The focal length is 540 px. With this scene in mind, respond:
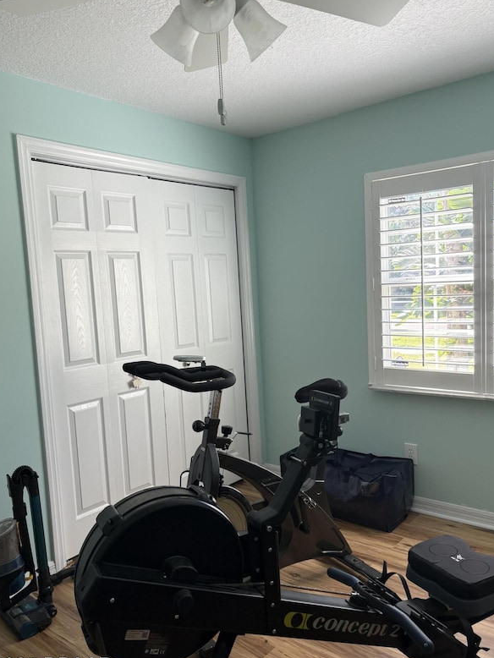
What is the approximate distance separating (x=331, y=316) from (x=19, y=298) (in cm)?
196

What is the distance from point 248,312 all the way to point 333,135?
133 cm

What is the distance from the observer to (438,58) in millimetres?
2690

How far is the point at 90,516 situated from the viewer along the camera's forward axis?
2.96 meters

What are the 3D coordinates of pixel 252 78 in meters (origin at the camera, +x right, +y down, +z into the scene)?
(0.03, -1.29, 2.82)

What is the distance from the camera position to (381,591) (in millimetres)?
1834

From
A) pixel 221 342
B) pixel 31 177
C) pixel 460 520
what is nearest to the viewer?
pixel 31 177

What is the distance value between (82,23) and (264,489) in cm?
210

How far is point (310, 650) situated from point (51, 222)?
2301 millimetres

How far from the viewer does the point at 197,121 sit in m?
3.50

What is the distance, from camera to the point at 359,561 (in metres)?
2.58

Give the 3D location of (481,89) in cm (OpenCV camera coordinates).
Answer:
(126, -128, 294)

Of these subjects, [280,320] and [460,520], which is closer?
[460,520]

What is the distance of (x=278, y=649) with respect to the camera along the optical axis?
84.8 inches

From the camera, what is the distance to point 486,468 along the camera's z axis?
121 inches

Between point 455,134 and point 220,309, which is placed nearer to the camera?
point 455,134

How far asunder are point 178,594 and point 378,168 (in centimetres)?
275

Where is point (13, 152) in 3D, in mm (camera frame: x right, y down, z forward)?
(-1109, -839, 2604)

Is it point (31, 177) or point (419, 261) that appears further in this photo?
point (419, 261)

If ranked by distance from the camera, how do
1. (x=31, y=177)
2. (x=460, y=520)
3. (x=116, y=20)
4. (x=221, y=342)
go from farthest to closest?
(x=221, y=342), (x=460, y=520), (x=31, y=177), (x=116, y=20)

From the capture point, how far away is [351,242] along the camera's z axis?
351 centimetres

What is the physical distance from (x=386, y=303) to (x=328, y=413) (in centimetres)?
196

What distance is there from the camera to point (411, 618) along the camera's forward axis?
69.9 inches
